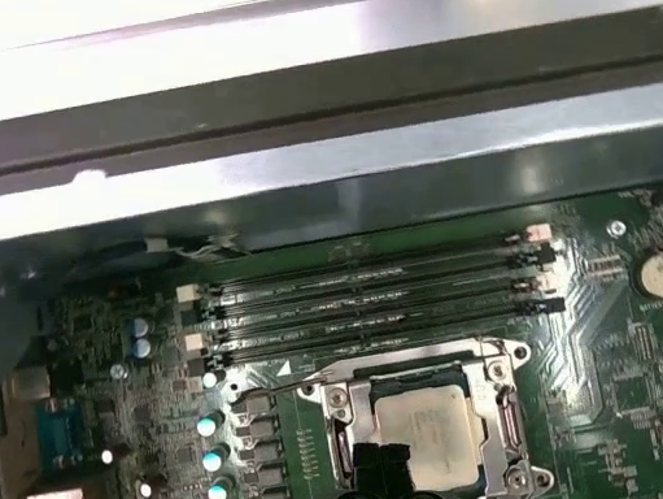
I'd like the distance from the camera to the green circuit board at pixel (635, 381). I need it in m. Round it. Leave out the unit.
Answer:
0.22
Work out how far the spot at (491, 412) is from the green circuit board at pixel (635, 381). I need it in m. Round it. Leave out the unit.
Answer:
0.07
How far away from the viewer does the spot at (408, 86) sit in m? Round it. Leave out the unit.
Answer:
0.08
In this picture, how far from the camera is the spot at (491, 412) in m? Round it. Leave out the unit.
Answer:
0.21
